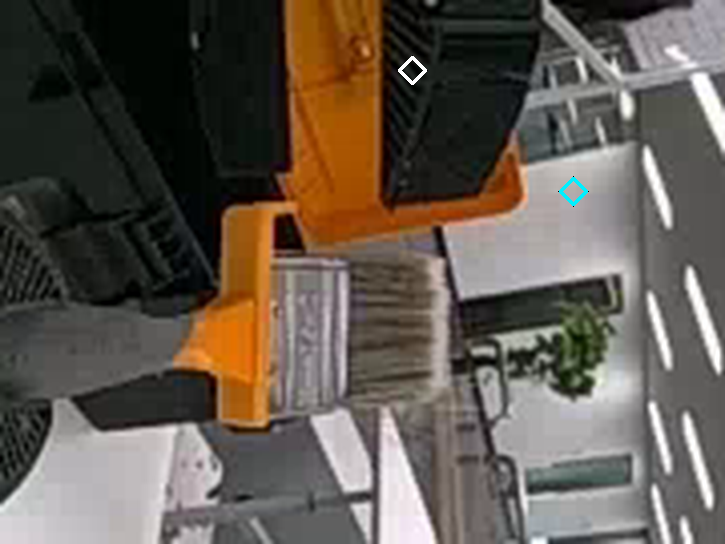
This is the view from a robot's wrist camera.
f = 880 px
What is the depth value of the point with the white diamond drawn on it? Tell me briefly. Estimated at 193 mm.
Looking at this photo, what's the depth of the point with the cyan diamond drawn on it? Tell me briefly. 9513 mm, roughly.
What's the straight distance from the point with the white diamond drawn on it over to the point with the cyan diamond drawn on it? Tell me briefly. They're about 9615 mm apart.
